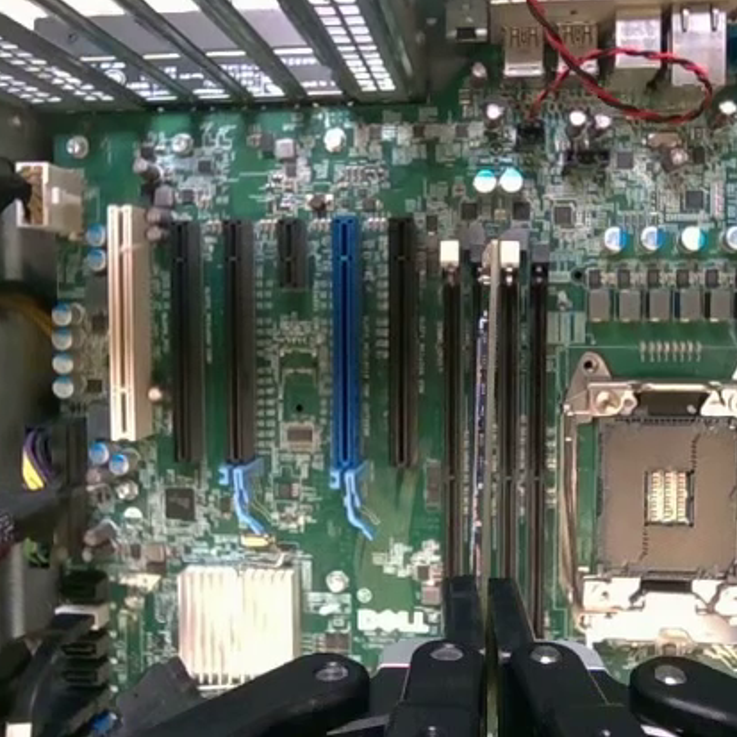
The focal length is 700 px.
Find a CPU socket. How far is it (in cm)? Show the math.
Position in the image: (682, 568)
Edge pixels: (668, 640), (672, 383)
Span in pixels = sqrt((672 - 668)**2 + (640 - 383)**2) = 257 px
True span ~ 9.1 cm
Distance = focal length * true span / span in pixels = 700 * 9.1 / 257 = 24.8 cm
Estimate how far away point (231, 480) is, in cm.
25.3
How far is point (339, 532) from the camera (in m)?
0.265
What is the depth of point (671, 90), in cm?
22.5
